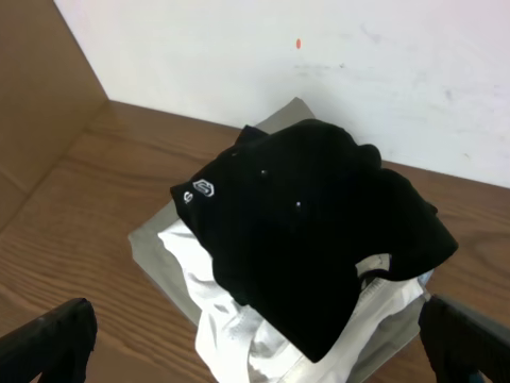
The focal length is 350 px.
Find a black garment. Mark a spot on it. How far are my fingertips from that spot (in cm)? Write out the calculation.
Where the fingertips would meet: at (255, 313), depth ~ 9.5 cm
Black garment: at (292, 207), depth ~ 31.4 cm
Forward = object depth - fingertip depth = 31.4 - 9.5 = 21.9 cm
Right of the fingertips ~ 3.2 cm
Down from the fingertips ~ -1.9 cm
Distance = sqrt(forward**2 + right**2 + down**2) = sqrt(21.9**2 + 3.2**2 + (-1.9)**2) = 22.2 cm
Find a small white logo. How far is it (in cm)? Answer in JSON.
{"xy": [203, 185], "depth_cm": 34.4}
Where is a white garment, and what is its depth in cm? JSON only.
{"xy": [250, 355], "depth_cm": 28.7}
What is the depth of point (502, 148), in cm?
42.2
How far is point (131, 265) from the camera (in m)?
0.45
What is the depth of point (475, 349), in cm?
7.3
